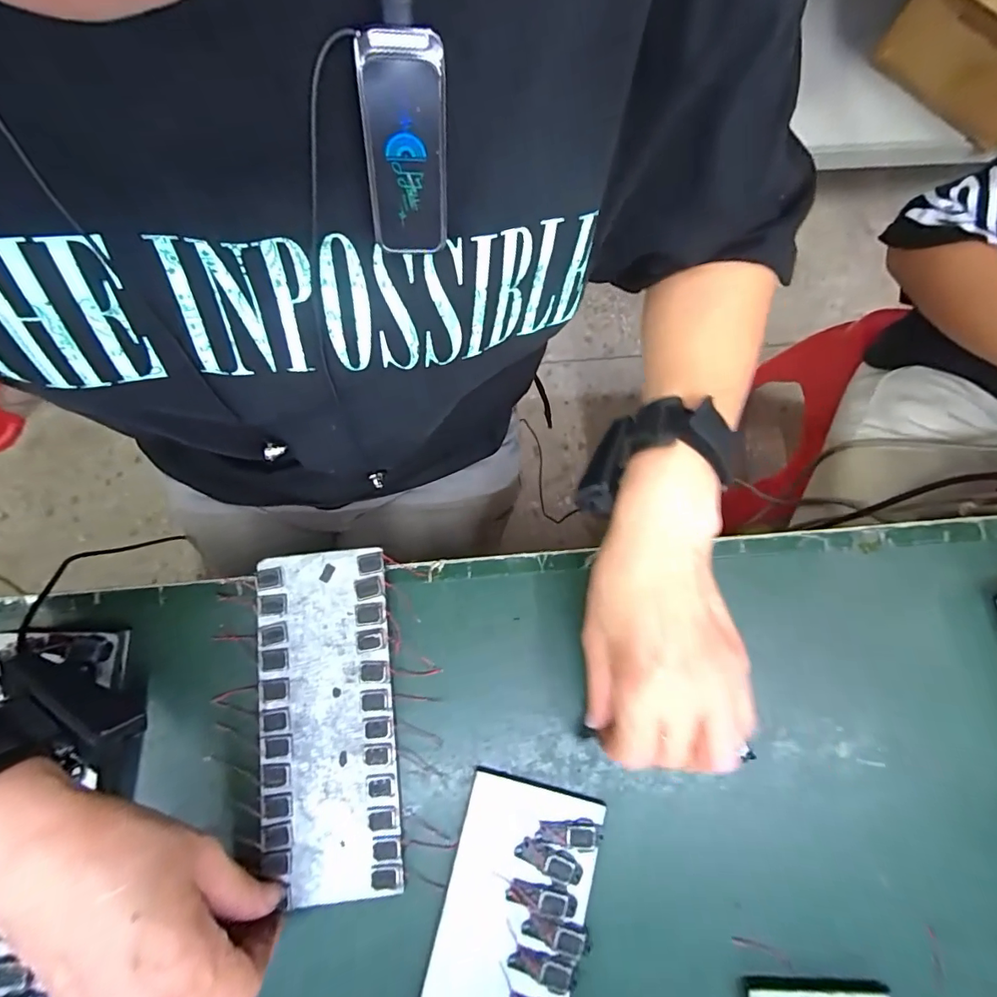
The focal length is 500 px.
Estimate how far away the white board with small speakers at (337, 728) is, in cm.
30.4
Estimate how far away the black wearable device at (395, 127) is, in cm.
17.0
